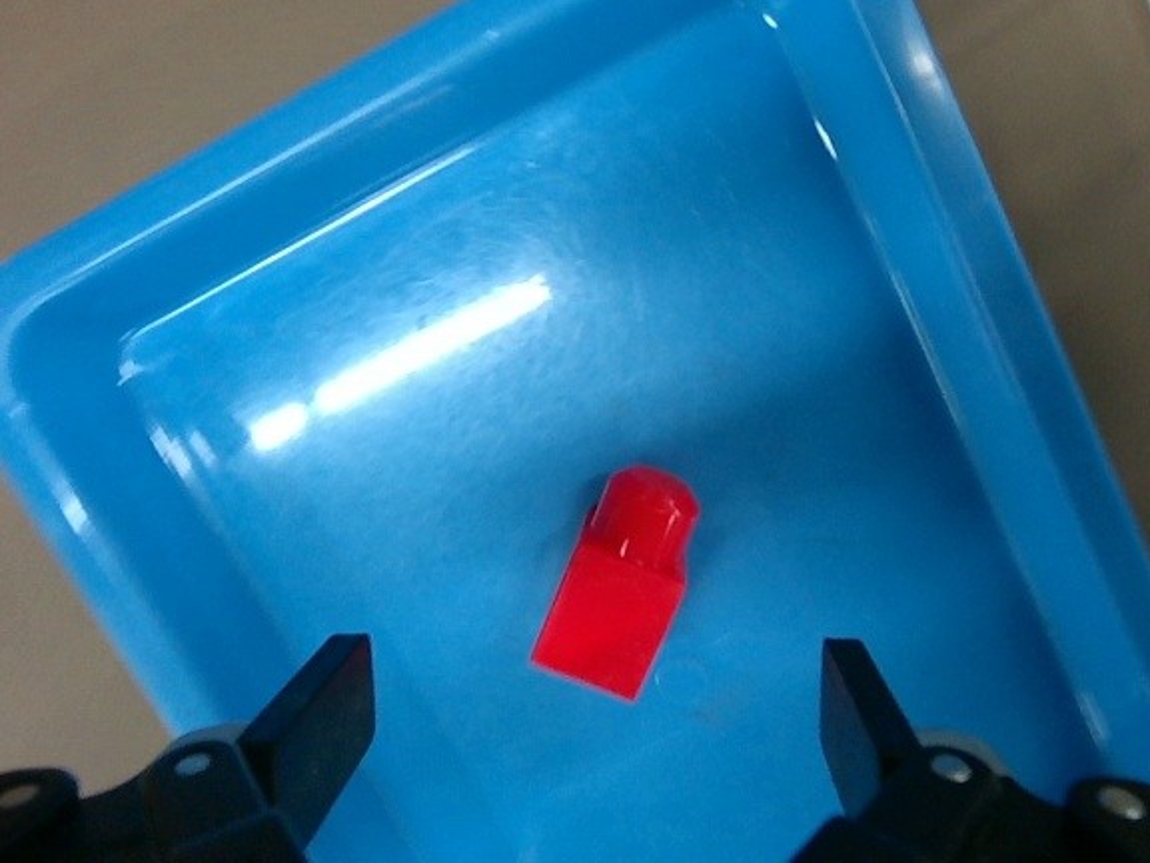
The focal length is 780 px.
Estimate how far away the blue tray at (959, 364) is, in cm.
21.4
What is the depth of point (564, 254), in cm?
22.4
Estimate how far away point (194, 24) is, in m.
0.218
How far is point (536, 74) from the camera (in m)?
0.206
